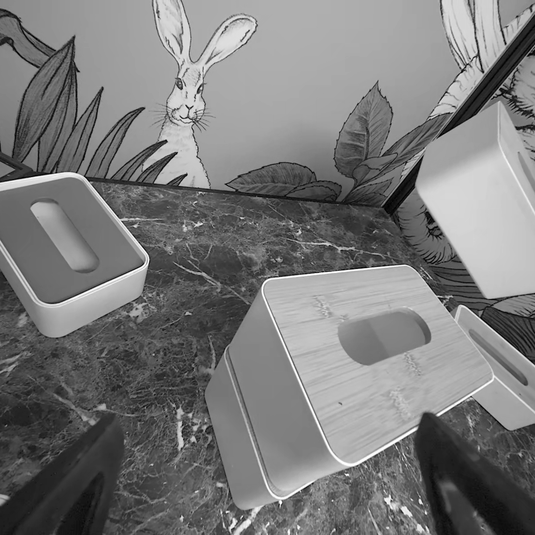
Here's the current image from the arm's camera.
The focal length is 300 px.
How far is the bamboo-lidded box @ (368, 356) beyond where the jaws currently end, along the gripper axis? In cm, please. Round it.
12 cm along the approach axis.
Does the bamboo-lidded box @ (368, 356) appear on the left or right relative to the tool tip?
Should be right.
